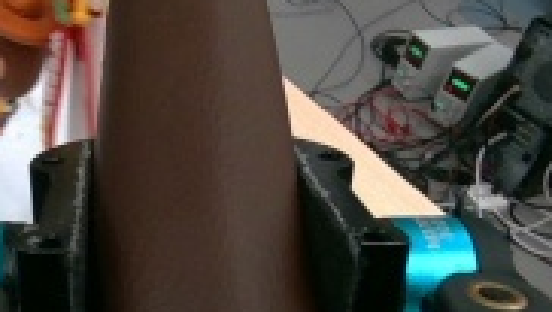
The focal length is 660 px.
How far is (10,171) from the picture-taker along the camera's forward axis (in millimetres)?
350

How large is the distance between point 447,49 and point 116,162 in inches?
68.40

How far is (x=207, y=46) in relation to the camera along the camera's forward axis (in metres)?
0.118

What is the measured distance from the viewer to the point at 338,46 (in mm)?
2016

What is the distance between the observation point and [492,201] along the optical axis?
1.522 meters

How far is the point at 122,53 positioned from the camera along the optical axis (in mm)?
124

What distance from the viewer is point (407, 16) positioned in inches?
89.14

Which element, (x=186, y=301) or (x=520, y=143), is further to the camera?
(x=520, y=143)

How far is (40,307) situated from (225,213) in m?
0.029

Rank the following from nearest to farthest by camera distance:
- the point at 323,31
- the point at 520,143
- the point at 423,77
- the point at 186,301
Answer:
the point at 186,301 → the point at 520,143 → the point at 423,77 → the point at 323,31

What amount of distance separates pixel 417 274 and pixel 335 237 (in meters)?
0.011

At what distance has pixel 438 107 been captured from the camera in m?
1.760

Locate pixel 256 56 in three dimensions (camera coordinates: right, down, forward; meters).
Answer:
(-0.004, -0.018, 0.123)

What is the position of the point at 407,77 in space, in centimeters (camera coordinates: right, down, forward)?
(31.9, -19.3, 181.5)

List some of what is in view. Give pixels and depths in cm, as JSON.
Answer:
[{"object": "case", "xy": [195, 174], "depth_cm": 9.7}]

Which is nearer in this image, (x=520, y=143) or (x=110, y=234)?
(x=110, y=234)

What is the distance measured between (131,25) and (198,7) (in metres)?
0.013

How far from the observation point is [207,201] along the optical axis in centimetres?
9.4
